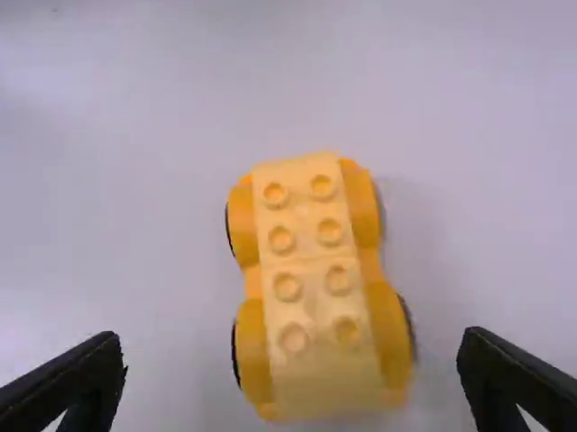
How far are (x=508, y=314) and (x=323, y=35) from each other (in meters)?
0.171

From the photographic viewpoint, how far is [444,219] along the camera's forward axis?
0.155m

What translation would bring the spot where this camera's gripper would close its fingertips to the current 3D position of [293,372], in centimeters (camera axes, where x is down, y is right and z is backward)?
(1.0, 0.0, -0.9)

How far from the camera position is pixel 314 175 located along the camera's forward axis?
0.125 m

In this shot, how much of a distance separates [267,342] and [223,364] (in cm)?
4.7

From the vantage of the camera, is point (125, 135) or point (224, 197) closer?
point (224, 197)

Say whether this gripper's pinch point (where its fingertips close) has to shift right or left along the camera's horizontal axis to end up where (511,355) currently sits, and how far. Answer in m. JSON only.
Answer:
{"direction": "right", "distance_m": 0.046}

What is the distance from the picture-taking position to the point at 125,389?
14.5cm

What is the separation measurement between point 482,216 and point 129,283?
0.528ft

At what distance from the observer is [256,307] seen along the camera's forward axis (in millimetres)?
115

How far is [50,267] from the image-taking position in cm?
16.9

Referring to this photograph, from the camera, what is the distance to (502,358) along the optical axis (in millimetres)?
75

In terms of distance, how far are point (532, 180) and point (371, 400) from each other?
0.121 m

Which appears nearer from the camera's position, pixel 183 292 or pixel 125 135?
pixel 183 292

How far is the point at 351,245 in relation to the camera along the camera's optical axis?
0.115 m

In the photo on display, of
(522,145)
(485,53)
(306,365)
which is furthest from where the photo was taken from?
(485,53)

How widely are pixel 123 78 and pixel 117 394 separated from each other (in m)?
0.182

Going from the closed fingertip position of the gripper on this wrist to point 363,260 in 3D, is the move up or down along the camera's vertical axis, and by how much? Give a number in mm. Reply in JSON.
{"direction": "up", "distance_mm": 21}

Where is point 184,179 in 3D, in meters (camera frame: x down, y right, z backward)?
(-0.021, -0.053, -0.178)

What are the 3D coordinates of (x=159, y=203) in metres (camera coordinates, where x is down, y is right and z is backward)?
(-0.008, -0.065, -0.175)

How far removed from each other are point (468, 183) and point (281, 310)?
0.107 m

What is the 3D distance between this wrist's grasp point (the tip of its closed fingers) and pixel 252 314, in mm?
23

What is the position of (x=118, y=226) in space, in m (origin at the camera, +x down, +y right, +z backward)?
(0.003, -0.084, -0.173)

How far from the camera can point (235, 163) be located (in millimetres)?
178

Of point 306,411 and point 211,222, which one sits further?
point 211,222

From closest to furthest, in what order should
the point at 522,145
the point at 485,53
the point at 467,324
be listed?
the point at 467,324 → the point at 522,145 → the point at 485,53

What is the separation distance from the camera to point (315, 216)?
119 mm
